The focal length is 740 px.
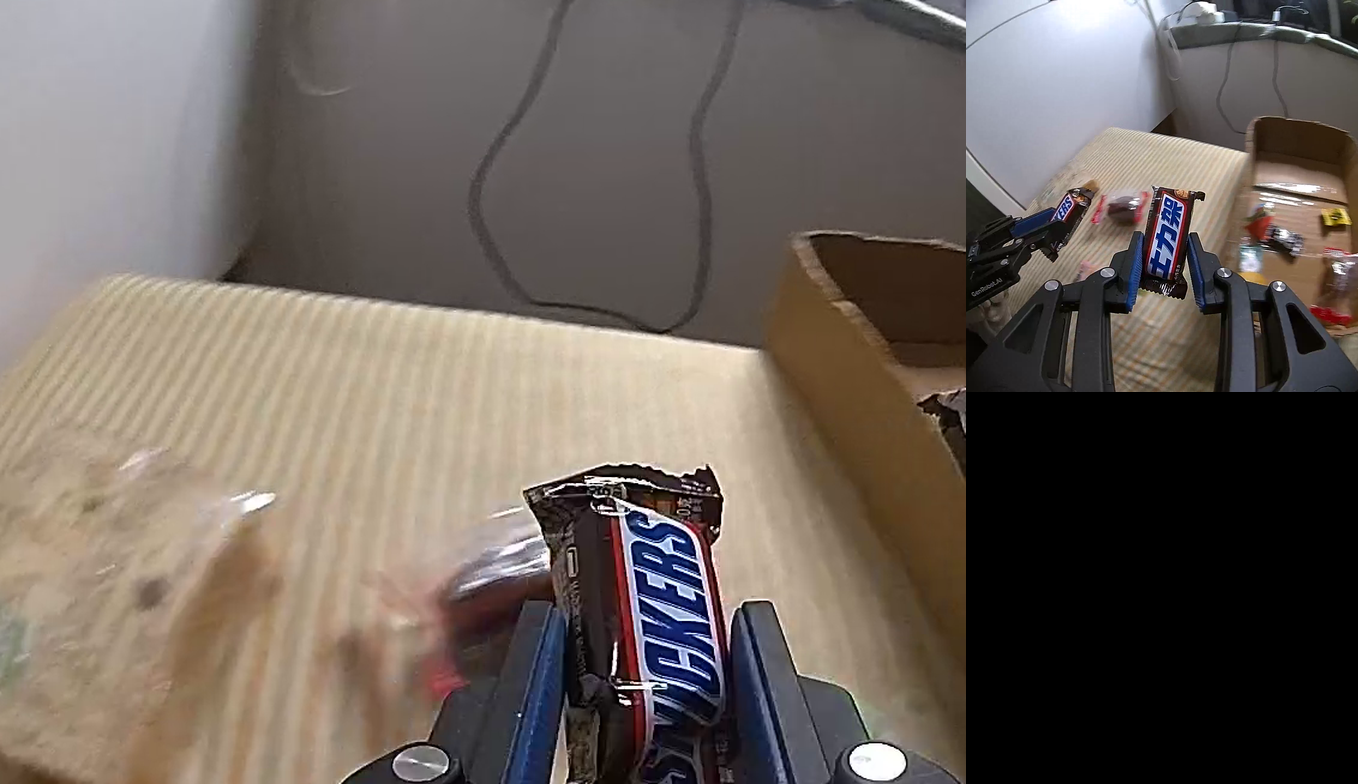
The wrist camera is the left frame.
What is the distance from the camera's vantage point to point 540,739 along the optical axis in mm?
86

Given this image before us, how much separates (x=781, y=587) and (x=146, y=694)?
207mm

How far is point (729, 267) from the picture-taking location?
2.175 ft

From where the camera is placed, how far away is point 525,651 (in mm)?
103

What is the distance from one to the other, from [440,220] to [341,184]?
0.098 meters

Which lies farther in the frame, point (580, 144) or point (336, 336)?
point (580, 144)

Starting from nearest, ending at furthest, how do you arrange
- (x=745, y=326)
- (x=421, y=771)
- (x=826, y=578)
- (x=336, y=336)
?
1. (x=421, y=771)
2. (x=826, y=578)
3. (x=336, y=336)
4. (x=745, y=326)

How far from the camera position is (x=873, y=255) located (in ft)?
1.129

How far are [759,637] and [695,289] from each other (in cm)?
61.9

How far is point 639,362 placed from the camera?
0.334 meters

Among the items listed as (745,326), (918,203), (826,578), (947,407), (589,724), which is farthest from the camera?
(745,326)

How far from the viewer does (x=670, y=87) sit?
55.6 cm

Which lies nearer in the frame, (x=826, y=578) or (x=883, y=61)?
(x=826, y=578)

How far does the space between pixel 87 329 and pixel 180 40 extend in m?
0.228

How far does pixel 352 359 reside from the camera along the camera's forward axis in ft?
1.037

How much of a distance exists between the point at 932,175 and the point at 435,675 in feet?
2.060

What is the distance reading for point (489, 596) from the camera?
0.656 feet

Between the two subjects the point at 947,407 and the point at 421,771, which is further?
the point at 947,407

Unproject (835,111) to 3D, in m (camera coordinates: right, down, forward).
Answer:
(0.291, -0.248, 0.550)

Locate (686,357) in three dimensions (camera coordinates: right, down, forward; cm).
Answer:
(9.7, -1.7, 34.3)

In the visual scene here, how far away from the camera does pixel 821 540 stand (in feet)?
0.842

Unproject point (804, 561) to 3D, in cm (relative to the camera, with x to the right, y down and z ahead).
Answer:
(11.8, 6.3, 24.9)

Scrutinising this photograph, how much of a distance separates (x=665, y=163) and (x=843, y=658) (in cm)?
48.0
